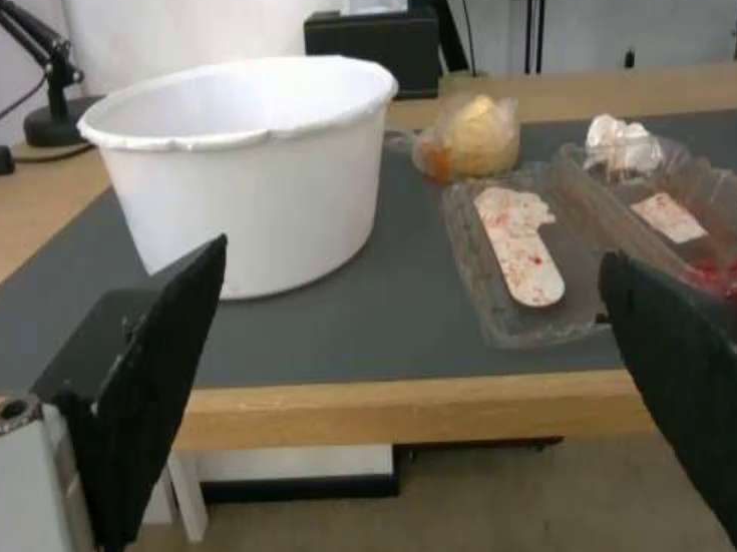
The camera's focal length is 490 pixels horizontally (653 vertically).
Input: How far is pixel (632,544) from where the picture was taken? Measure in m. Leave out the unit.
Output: 1.054
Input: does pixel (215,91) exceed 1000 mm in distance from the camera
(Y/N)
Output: N.
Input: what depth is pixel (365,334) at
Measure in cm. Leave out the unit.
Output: 29.8
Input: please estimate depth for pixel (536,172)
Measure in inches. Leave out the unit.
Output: 16.9
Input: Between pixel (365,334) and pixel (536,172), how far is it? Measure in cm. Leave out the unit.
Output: 22.1
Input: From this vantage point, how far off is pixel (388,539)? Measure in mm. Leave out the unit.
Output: 1107
